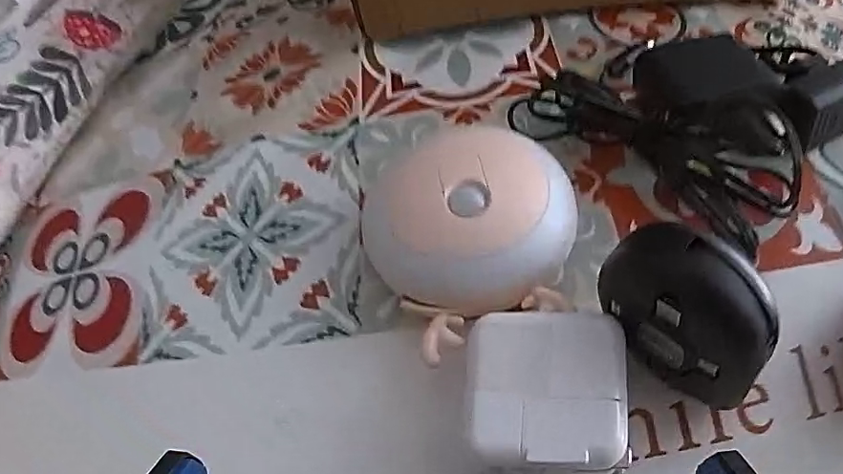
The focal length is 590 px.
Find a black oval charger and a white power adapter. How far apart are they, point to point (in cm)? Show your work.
Black oval charger: at (687, 310), depth ≈ 14.0 cm
White power adapter: at (548, 398), depth ≈ 15.3 cm
Offset in the image plane ≈ 4.1 cm
Depth offset = 15.3 − 14.0 = 1.3 cm
Straight-line distance = √(offset in the image plane² + depth offset²) = √(4.1² + 1.3²) = 4.3 cm
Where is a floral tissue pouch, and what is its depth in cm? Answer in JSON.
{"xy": [10, 99], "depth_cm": 23.1}
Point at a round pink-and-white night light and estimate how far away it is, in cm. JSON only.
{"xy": [467, 219], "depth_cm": 17.8}
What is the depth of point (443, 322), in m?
0.182
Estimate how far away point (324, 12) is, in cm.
29.8
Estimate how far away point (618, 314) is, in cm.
16.2
